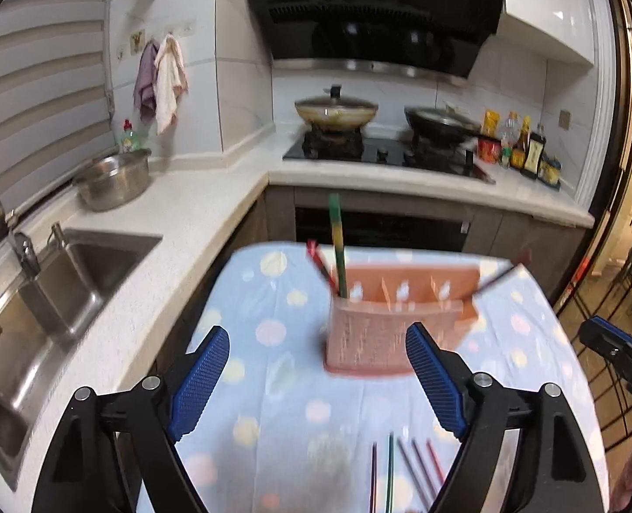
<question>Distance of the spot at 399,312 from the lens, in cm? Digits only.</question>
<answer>24.2</answer>
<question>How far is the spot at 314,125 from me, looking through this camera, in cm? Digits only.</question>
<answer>89.8</answer>
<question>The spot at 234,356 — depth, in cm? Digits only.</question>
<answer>34.5</answer>
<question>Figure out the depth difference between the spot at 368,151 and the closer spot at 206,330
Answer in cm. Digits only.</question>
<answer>56.0</answer>
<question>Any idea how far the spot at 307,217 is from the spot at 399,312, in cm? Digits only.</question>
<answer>65.9</answer>
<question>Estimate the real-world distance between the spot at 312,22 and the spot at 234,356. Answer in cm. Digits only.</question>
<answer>114.4</answer>
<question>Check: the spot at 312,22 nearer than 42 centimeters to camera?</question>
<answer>No</answer>
